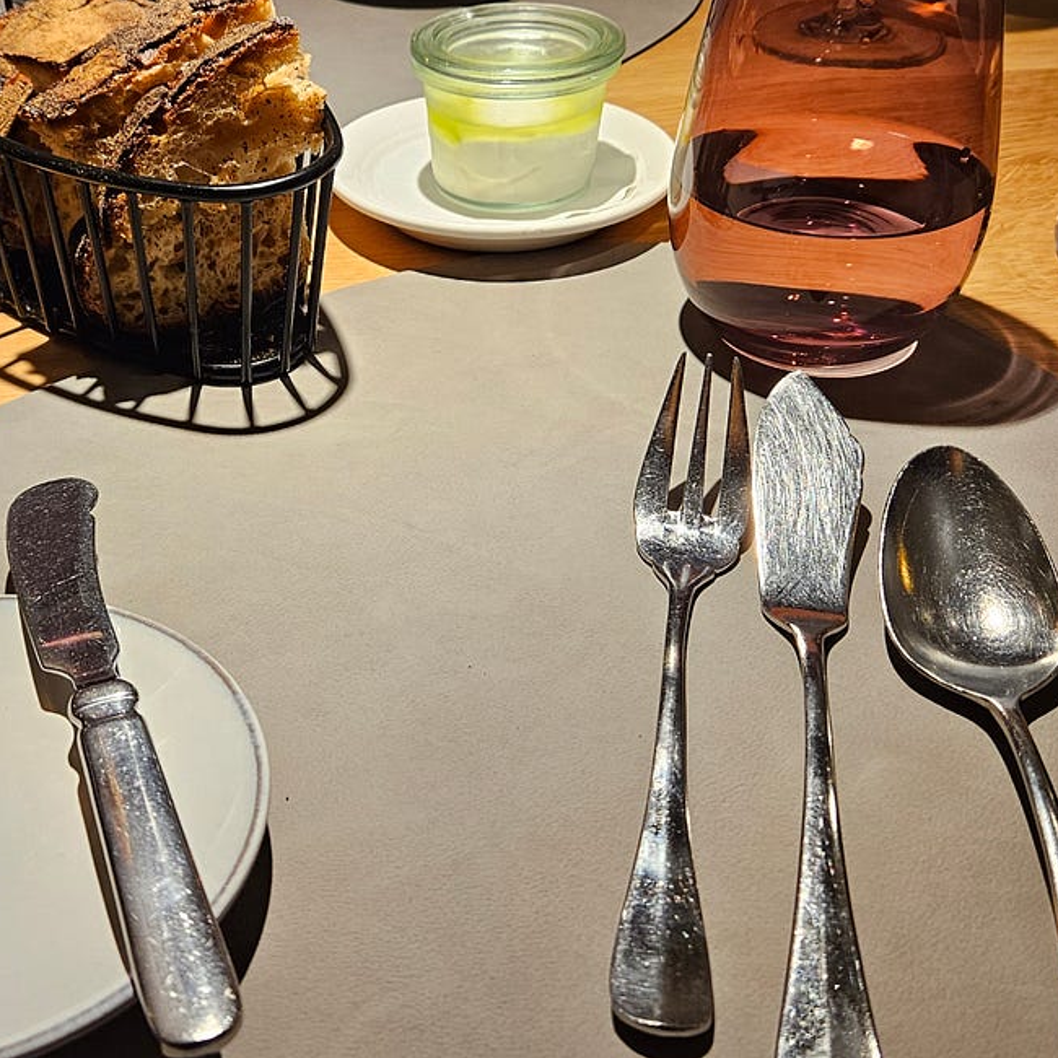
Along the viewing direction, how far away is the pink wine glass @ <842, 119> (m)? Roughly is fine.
0.51m.
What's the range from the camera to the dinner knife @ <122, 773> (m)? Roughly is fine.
0.38m.
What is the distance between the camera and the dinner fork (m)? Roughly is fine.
0.39m.
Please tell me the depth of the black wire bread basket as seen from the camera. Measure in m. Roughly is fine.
0.55m.
